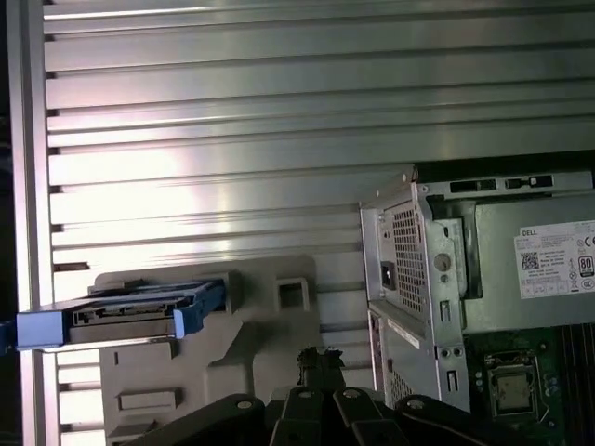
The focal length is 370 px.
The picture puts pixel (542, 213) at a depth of 219 millimetres.
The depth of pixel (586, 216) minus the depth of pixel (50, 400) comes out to -141 millimetres.
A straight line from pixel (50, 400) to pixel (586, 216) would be 477 millimetres long.
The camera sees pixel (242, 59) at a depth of 381 millimetres.
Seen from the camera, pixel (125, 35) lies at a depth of 380 millimetres.
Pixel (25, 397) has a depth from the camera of 359 millimetres.
